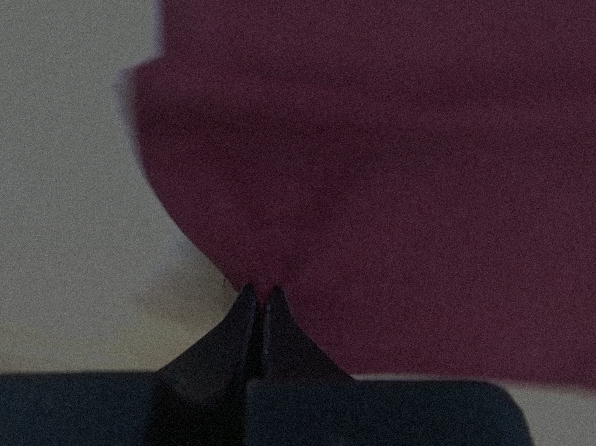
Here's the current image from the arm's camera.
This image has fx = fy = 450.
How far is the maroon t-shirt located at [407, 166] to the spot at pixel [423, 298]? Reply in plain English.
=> Approximately 5.2 cm.
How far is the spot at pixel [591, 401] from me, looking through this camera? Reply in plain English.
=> Around 19.6 cm.
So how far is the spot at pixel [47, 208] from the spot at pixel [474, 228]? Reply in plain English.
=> That's roughly 15.0 cm.
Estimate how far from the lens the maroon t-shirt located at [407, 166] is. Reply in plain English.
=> 16.0 cm or so.
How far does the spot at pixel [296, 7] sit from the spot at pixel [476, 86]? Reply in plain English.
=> Looks like 6.5 cm.
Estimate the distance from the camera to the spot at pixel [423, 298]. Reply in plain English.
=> The camera is 17.5 cm from the spot at pixel [423, 298].
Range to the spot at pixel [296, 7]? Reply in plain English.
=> It's about 14.1 cm away.
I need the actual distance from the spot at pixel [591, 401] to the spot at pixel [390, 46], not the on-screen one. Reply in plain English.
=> 17.3 cm
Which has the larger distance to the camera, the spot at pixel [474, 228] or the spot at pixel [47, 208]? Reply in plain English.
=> It would be the spot at pixel [474, 228].
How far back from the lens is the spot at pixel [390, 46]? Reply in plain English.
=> The spot at pixel [390, 46] sits about 14.8 cm away.
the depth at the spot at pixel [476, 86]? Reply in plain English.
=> The spot at pixel [476, 86] sits about 15.5 cm away.
